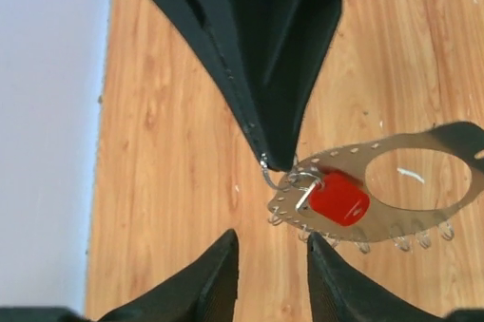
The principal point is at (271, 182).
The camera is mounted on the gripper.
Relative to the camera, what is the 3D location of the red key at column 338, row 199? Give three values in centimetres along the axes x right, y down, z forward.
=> (3.2, 0.8, 19.5)
